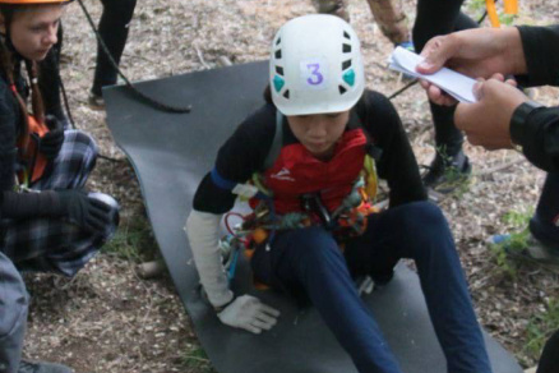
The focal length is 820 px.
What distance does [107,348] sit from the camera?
128 inches

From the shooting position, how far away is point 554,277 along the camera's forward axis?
3.52 meters

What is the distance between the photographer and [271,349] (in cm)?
305

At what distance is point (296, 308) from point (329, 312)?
45 cm

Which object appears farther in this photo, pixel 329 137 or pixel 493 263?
pixel 493 263

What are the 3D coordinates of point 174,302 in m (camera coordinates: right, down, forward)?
(-0.44, 0.48, 3.46)

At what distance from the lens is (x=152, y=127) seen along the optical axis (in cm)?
426

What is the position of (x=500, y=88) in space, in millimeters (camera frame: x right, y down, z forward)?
(484, -216, 1850)

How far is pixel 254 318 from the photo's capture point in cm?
313

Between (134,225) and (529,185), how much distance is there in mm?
1891

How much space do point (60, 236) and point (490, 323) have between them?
5.71 ft

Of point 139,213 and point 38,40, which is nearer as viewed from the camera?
point 38,40

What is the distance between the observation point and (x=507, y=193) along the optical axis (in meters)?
4.02

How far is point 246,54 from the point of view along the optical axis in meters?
5.31

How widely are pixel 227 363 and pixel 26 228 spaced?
38.1 inches

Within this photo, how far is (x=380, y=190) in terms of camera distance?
4.13m

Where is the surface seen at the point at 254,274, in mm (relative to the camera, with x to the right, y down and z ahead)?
(-100, 341, 3251)

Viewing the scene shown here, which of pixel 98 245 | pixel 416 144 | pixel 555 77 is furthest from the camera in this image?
pixel 416 144

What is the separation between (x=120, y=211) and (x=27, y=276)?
24.3 inches

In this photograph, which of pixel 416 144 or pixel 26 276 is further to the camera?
pixel 416 144

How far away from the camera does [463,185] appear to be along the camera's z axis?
4042mm

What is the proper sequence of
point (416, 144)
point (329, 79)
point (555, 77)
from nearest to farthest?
point (555, 77), point (329, 79), point (416, 144)

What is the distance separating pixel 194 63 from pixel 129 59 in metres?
0.45
